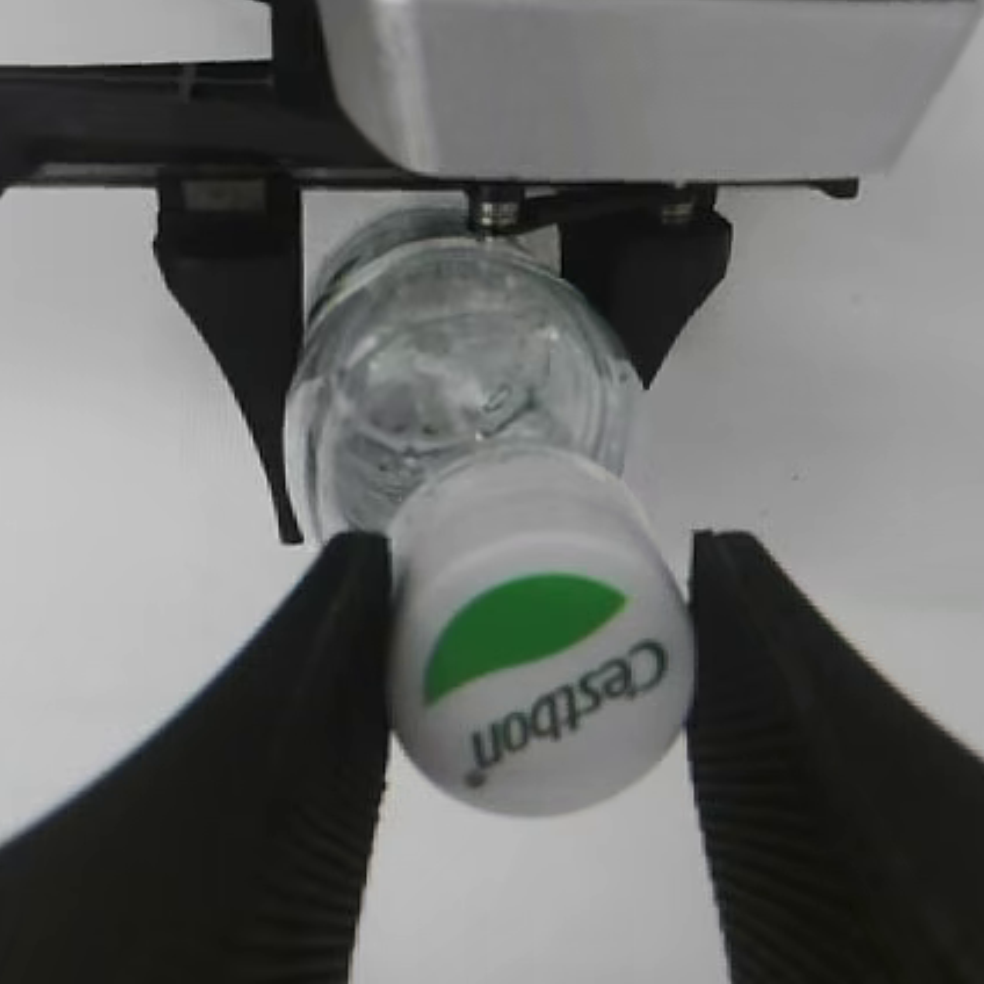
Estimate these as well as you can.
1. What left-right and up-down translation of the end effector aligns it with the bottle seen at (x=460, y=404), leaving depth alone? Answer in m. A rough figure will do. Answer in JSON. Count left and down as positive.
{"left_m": 0.01, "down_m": 0.00}
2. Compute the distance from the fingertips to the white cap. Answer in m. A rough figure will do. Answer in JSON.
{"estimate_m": 0.01}
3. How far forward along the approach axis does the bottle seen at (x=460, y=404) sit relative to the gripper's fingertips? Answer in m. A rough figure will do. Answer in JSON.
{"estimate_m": 0.05}
